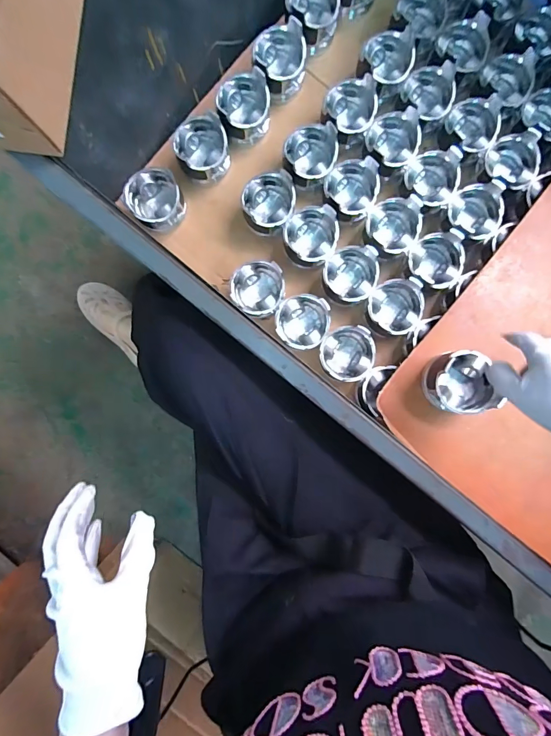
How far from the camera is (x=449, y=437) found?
574 millimetres

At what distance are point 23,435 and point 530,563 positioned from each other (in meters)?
1.22

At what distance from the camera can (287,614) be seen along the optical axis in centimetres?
34.6

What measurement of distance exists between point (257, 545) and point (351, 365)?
322 mm

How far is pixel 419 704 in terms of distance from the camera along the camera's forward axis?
187 millimetres

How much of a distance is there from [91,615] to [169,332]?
251 mm

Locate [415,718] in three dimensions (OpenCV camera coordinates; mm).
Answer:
(69, 172, 183)

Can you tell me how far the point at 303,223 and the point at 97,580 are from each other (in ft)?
1.80

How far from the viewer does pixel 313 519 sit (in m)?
0.39

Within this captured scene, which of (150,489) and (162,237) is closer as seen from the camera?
(162,237)

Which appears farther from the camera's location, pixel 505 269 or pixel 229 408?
pixel 505 269

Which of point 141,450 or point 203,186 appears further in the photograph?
point 141,450

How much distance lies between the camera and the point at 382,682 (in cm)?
21.0

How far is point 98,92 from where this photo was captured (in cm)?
49.9

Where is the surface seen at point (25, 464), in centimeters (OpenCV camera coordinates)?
(-72.2, 27.9, 109.8)

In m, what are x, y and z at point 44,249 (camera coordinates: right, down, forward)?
(-0.634, -0.326, 1.049)

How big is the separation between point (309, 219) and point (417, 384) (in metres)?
0.32

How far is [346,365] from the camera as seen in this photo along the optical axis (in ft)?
2.05

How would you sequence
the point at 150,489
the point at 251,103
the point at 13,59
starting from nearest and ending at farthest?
the point at 13,59, the point at 251,103, the point at 150,489

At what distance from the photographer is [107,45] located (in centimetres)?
46.7

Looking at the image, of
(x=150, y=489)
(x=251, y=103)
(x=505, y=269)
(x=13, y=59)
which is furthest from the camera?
(x=150, y=489)

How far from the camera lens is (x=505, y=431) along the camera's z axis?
54.7cm

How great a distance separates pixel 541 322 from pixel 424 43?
50.0cm
